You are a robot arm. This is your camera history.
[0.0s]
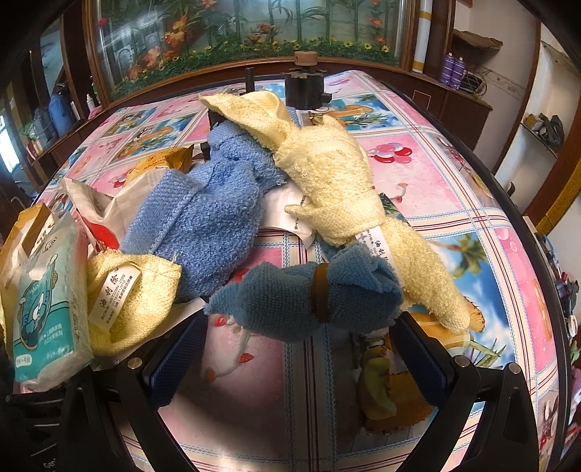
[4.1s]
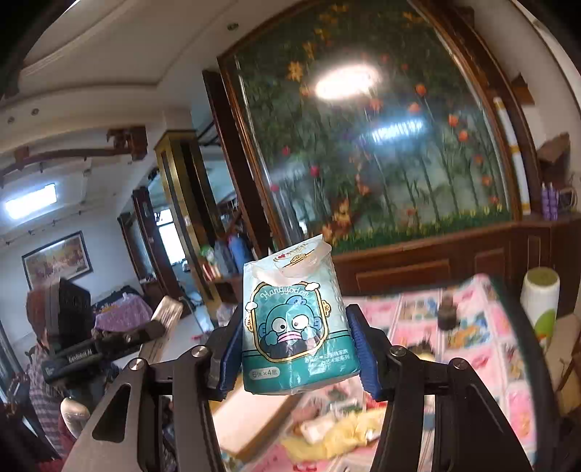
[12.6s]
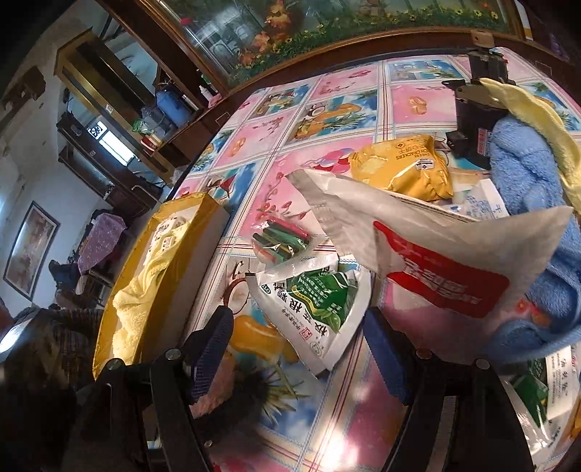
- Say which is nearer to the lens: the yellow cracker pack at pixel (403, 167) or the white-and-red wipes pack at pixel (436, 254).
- The white-and-red wipes pack.
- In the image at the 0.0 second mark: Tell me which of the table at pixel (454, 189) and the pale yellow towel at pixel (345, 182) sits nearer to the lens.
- The pale yellow towel.
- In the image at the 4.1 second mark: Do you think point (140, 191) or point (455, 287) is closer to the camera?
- Point (455, 287).
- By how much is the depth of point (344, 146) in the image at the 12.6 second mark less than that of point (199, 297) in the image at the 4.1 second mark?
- 147.3 in.
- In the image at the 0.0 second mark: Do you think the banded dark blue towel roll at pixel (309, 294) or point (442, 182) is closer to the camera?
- The banded dark blue towel roll at pixel (309, 294).
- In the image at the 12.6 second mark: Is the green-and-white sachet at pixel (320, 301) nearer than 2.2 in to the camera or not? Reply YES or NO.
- NO.
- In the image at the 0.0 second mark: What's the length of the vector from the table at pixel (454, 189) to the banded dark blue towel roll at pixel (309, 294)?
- 6.7 in.
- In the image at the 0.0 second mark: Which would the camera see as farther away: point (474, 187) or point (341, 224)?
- Point (474, 187).
